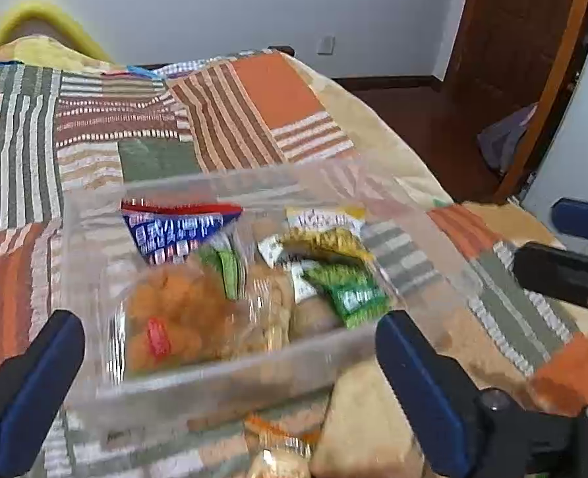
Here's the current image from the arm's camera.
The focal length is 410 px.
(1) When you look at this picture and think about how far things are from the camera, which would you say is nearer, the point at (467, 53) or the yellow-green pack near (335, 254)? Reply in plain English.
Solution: Weighing the point at (467, 53) against the yellow-green pack near (335, 254) for camera distance, the nearer is the yellow-green pack near (335, 254).
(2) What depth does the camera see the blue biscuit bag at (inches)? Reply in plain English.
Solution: The estimated depth of the blue biscuit bag from the camera is 11 inches.
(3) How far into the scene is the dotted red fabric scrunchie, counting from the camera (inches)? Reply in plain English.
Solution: I don't see any dotted red fabric scrunchie in this image.
